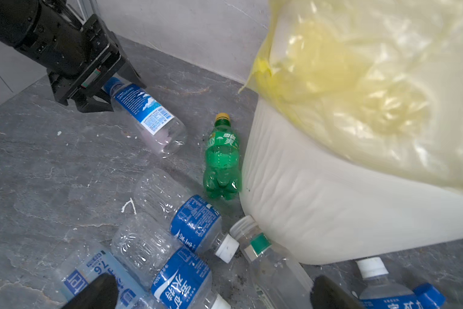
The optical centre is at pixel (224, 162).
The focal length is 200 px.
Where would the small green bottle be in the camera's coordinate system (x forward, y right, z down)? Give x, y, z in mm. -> (311, 12, 15)
